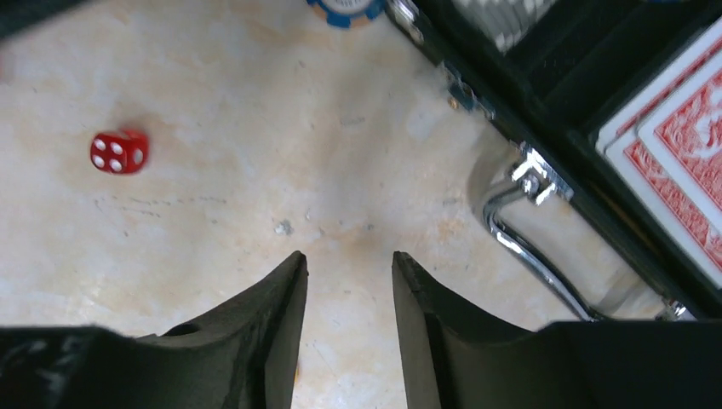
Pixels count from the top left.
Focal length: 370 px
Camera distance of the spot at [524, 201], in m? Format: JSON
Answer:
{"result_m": 0.185}
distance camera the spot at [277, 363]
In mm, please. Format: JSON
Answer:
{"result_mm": 88}
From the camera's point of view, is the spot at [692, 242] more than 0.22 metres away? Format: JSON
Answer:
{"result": false}
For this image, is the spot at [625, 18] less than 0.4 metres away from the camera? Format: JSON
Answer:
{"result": true}
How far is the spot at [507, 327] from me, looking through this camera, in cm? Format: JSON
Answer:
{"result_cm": 7.5}
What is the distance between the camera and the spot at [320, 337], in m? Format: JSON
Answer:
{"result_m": 0.206}
